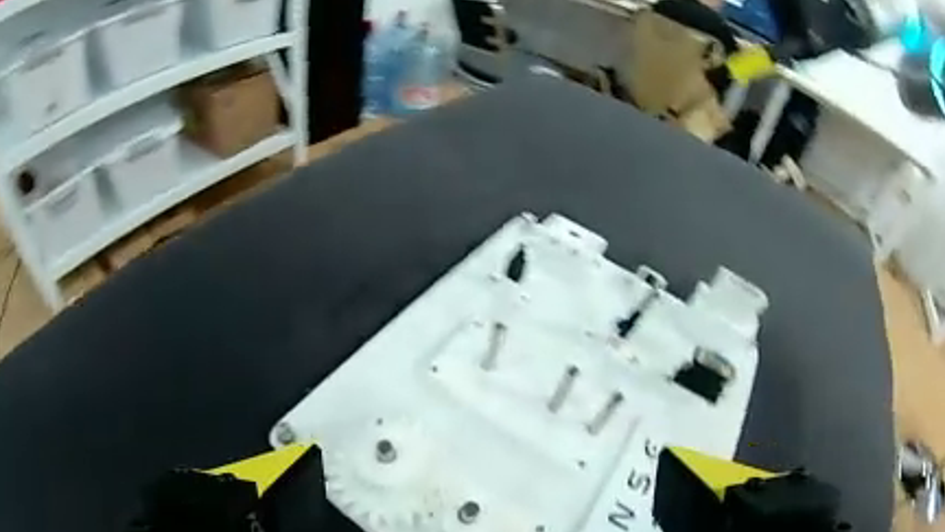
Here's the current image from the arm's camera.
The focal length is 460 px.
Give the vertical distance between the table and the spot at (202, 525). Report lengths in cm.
approximately 17.3 centimeters

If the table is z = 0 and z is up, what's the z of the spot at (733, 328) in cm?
approximately 2.9 centimeters

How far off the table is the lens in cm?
approximately 25.2 centimeters

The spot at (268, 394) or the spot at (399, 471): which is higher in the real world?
the spot at (399, 471)

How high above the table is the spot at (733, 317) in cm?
approximately 3.5 centimeters

